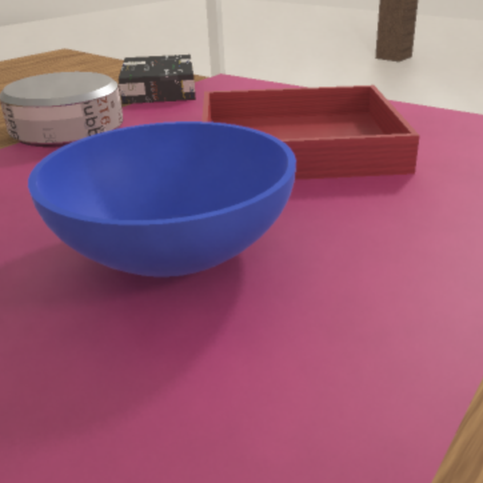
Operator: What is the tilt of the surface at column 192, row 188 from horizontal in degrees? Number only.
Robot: 43
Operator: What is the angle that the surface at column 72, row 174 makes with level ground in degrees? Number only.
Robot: 71
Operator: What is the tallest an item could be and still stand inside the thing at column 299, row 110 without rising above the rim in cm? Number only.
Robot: 2
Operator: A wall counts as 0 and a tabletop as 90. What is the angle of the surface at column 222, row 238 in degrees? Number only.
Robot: 19
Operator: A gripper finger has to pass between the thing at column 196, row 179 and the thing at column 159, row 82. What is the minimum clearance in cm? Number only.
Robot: 20
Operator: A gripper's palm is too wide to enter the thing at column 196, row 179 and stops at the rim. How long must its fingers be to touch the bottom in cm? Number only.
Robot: 4
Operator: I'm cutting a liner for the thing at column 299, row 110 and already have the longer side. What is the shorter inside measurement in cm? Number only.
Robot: 11
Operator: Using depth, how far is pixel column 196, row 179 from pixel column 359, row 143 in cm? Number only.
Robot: 10
